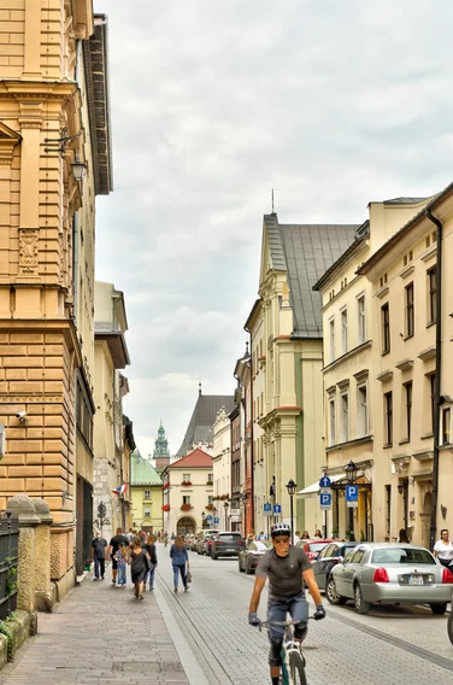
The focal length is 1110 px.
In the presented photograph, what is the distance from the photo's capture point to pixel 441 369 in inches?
1202

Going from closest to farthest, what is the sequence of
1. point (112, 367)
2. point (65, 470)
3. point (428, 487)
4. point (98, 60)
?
point (65, 470) → point (428, 487) → point (98, 60) → point (112, 367)

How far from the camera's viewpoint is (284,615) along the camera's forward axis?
1052cm

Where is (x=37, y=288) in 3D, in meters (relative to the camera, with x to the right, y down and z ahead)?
(-4.15, -1.18, 24.52)

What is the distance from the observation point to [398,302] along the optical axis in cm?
3586

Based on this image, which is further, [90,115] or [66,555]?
[90,115]

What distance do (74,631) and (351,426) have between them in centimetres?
2568

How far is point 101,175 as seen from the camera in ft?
162

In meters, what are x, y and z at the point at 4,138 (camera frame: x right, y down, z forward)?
(-4.98, -4.57, 24.98)

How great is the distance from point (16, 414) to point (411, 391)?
14726 mm

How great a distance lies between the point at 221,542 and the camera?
207 ft

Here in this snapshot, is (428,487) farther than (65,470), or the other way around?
(428,487)

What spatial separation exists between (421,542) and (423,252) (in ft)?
27.7

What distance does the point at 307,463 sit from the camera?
207 feet

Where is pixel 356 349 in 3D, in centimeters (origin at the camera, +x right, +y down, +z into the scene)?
(482, 25, 4145)

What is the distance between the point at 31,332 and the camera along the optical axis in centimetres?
2425

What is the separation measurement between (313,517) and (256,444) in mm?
19712

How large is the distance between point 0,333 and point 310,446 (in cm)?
4058

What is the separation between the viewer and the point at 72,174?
25.8 metres

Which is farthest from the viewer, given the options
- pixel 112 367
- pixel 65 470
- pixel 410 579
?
pixel 112 367

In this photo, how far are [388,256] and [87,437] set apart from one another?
40.9ft

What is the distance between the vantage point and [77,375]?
3148 centimetres

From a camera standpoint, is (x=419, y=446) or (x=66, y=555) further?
(x=419, y=446)
